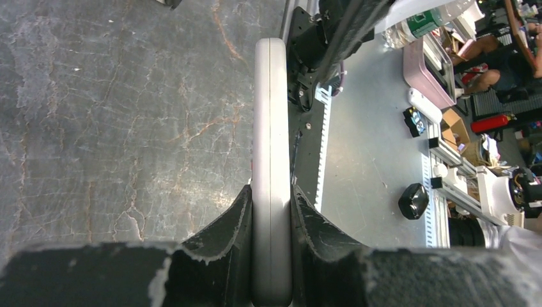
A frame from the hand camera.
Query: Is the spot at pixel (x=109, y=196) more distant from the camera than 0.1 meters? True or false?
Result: True.
